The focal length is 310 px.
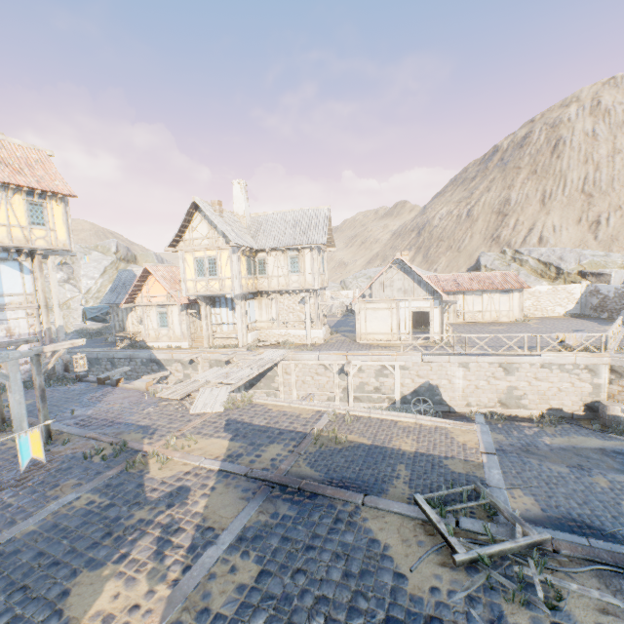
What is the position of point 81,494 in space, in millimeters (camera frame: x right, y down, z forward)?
(-5280, 4186, 7145)

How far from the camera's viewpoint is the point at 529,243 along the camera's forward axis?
2071 inches

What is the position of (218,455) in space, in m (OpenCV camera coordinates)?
(-2.53, 3.91, 8.48)

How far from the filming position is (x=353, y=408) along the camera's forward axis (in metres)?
11.0

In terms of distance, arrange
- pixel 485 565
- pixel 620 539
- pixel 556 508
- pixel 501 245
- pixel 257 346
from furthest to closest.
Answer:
pixel 501 245
pixel 257 346
pixel 556 508
pixel 620 539
pixel 485 565

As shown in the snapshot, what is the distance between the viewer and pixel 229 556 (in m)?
5.34

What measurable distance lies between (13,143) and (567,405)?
32.8m

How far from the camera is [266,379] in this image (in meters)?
20.3

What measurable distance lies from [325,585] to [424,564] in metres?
1.64

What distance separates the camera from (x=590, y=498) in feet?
35.1

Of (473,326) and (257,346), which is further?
(473,326)

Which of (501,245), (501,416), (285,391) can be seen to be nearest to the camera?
(501,416)

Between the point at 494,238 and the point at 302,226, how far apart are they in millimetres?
51535

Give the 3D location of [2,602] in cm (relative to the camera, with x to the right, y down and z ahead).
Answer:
(-470, 441, 474)

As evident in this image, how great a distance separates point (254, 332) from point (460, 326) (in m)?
17.6

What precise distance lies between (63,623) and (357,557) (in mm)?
4335

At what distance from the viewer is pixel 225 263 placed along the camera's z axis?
20.1 metres

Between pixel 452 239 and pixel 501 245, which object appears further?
pixel 452 239

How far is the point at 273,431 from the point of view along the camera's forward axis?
9.72 metres

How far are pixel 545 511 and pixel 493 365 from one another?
8109 mm

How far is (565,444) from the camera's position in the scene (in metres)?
14.1

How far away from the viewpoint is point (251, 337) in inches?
892

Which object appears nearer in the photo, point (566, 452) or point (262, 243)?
point (566, 452)
